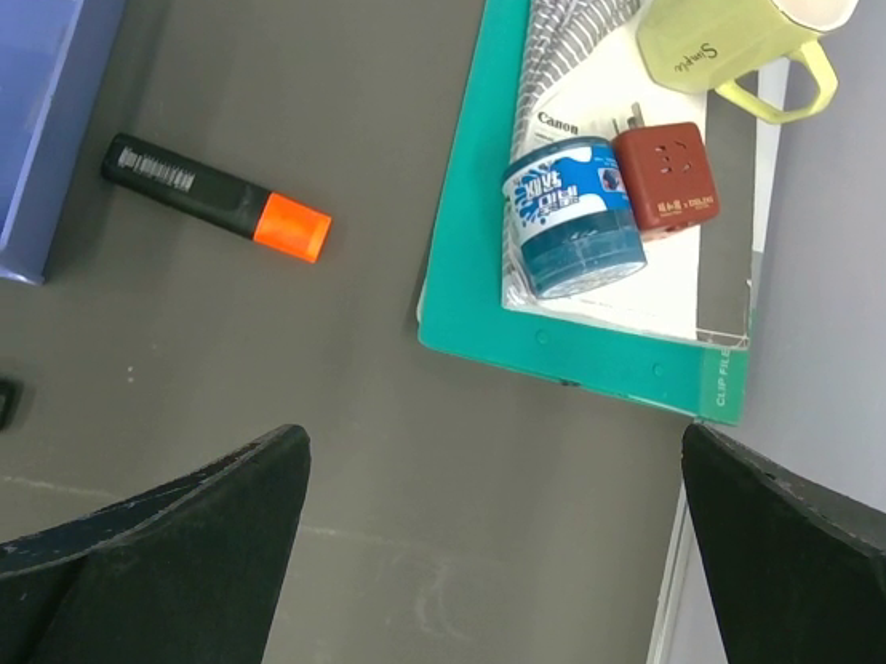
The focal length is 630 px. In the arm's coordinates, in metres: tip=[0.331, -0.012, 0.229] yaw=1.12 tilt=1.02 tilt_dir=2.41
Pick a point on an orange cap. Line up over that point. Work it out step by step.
Orange cap: pixel (291, 228)
Spot straight below the gripper: (337, 419)
Error right in the image ~ -0.029 m
Error up in the image ~ 0.098 m
Image right, in the arm's axes = (cos(yaw), sin(yaw)) = (cos(1.12), sin(1.12)) = (0.436, 0.900)
Image up, in the arm's axes = (-sin(yaw), cos(yaw)) = (-0.900, 0.436)
Move = error right * image right + error up * image up = -0.029 * (0.436, 0.900) + 0.098 * (-0.900, 0.436) = (-0.101, 0.017) m
New position = tip + move = (0.331, -0.012) + (-0.101, 0.017) = (0.230, 0.005) m
Distance to move = sqrt((-0.101)**2 + 0.017**2) = 0.102 m
Lined up to begin with (within 0.02 m)? 0.102 >= 0.02, so no
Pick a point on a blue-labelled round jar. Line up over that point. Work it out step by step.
Blue-labelled round jar: pixel (576, 236)
Spot straight below the gripper: (337, 419)
Error right in the image ~ 0.102 m
Error up in the image ~ 0.094 m
Image right, in the arm's axes = (cos(yaw), sin(yaw)) = (cos(1.12), sin(1.12)) = (0.436, 0.900)
Image up, in the arm's axes = (-sin(yaw), cos(yaw)) = (-0.900, 0.436)
Move = error right * image right + error up * image up = 0.102 * (0.436, 0.900) + 0.094 * (-0.900, 0.436) = (-0.040, 0.133) m
New position = tip + move = (0.331, -0.012) + (-0.040, 0.133) = (0.291, 0.121) m
Distance to move = sqrt((-0.040)**2 + 0.133**2) = 0.139 m
Lined up to begin with (within 0.02 m)? 0.139 >= 0.02, so no
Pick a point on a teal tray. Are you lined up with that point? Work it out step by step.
Teal tray: pixel (696, 380)
Spot straight below the gripper: (337, 419)
Error right in the image ~ 0.232 m
Error up in the image ~ 0.026 m
Image right, in the arm's axes = (cos(yaw), sin(yaw)) = (cos(1.12), sin(1.12)) = (0.436, 0.900)
Image up, in the arm's axes = (-sin(yaw), cos(yaw)) = (-0.900, 0.436)
Move = error right * image right + error up * image up = 0.232 * (0.436, 0.900) + 0.026 * (-0.900, 0.436) = (0.078, 0.220) m
New position = tip + move = (0.331, -0.012) + (0.078, 0.220) = (0.409, 0.208) m
Distance to move = sqrt(0.078**2 + 0.220**2) = 0.233 m
Lined up (within 0.02 m)? 0.233 >= 0.02, so no
